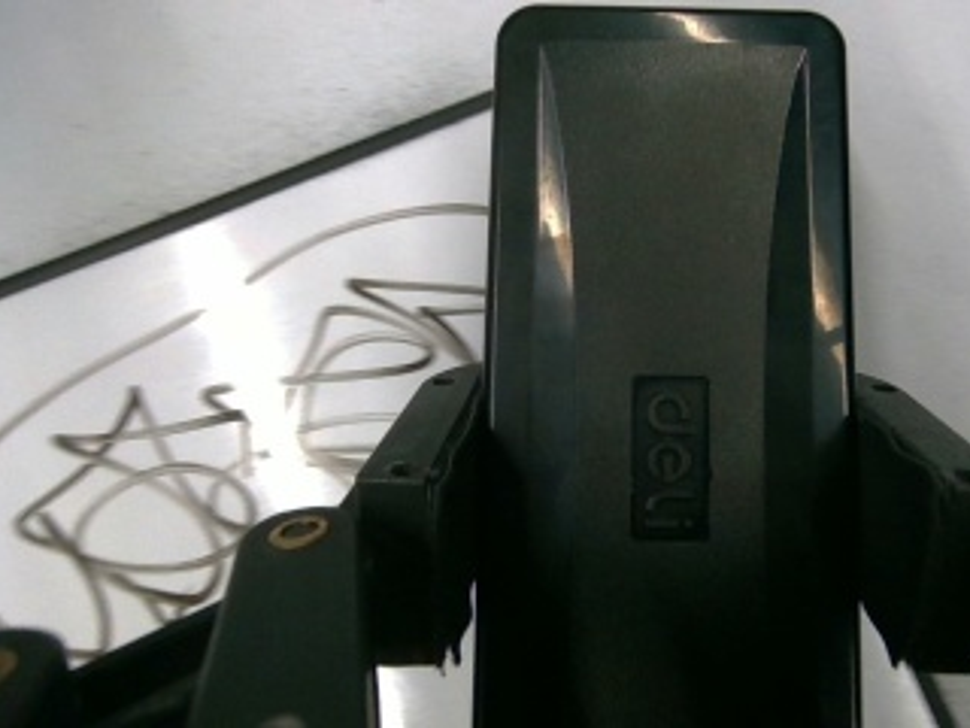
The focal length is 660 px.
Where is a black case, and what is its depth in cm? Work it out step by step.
Location: (665, 593)
Edges: (489, 368), (850, 368)
Size in pixels = 850 - 489 = 361 px
True size ≈ 4.3 cm
Depth = focal length × true size / size in pixels = 660 × 4.3 / 361 = 7.9 cm
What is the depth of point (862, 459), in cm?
7.7
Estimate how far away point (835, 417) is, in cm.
7.8
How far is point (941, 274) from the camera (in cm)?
12.4
